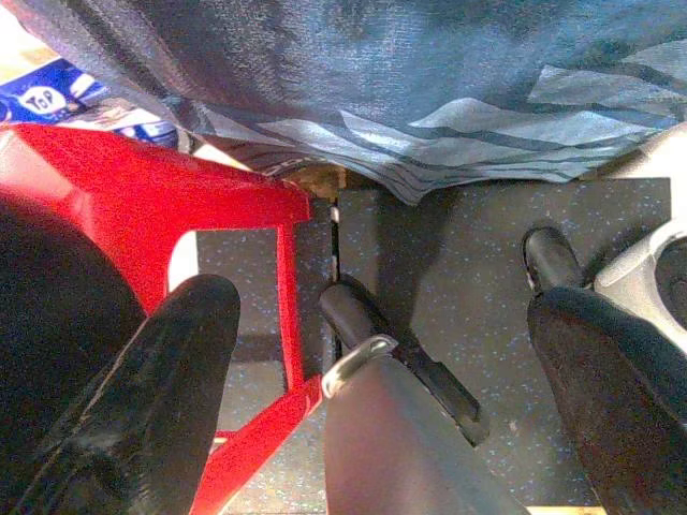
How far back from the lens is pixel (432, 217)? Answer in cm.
62.8

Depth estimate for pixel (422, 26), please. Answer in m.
0.200

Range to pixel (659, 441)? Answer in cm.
6.2

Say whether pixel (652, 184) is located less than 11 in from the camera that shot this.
no

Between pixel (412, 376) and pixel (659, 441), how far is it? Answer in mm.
219

